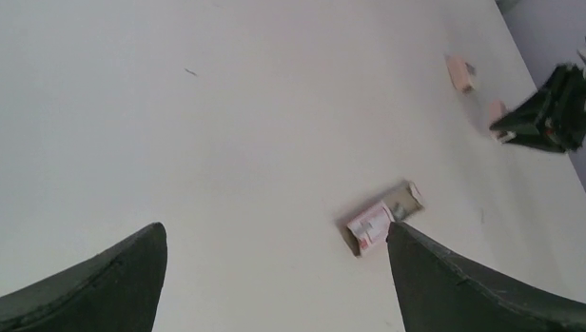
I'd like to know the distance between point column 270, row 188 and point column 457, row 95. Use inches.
About 16 in.

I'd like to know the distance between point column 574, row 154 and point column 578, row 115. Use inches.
About 13 in.

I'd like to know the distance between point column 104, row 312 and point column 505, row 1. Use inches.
About 41 in.

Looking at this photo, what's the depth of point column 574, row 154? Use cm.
Depth: 81 cm.

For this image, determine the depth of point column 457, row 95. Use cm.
68 cm.

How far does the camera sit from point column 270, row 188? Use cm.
Close to 44 cm.

